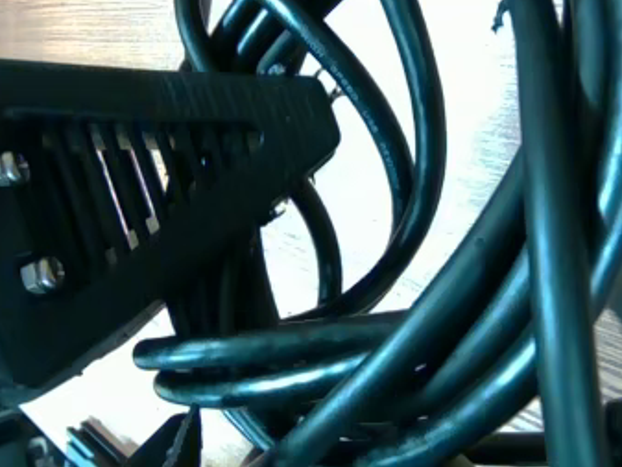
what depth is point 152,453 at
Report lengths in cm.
About 8 centimetres from the camera.
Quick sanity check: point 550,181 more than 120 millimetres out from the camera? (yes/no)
no
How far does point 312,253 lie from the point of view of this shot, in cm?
It's 32 centimetres away.
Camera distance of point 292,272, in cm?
Close to 34 centimetres.
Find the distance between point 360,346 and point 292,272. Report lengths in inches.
approx 10 inches
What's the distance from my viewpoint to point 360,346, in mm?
Roughly 86 millimetres.
